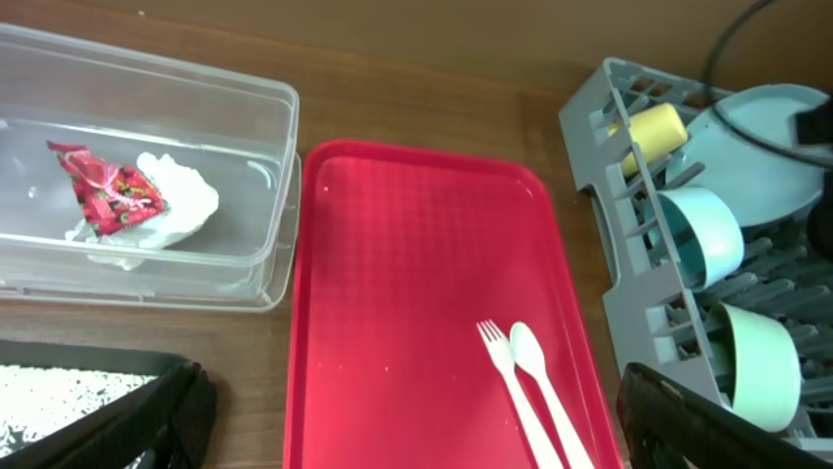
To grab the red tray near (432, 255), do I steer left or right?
right
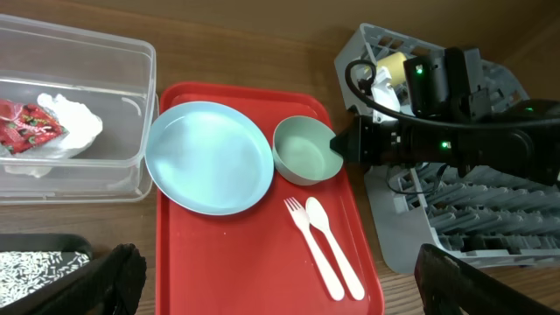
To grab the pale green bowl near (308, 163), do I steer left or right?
right
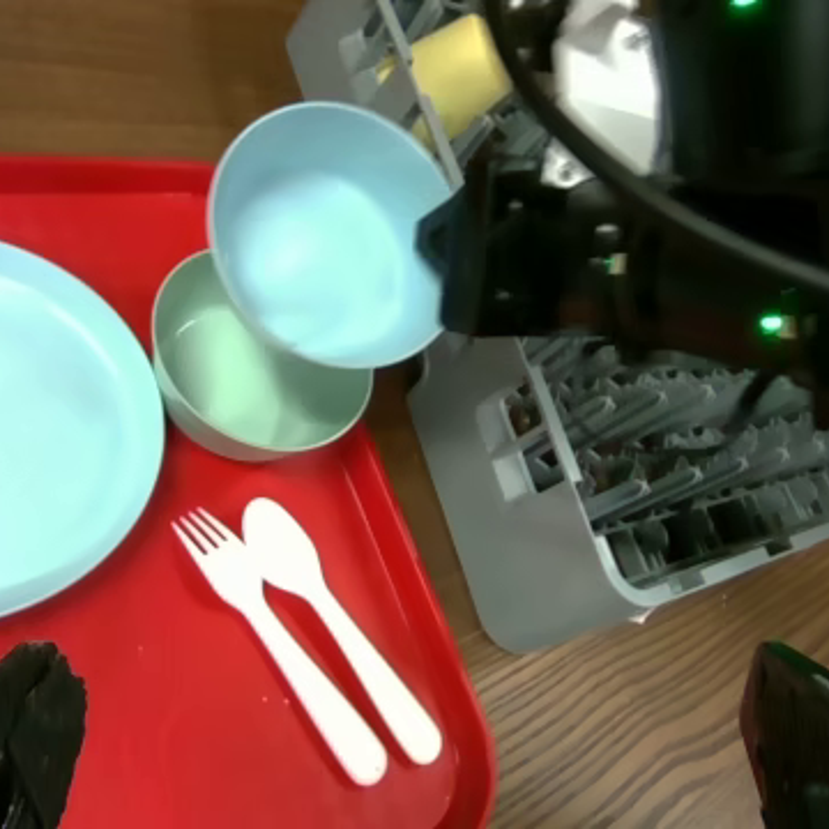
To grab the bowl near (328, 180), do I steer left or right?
left
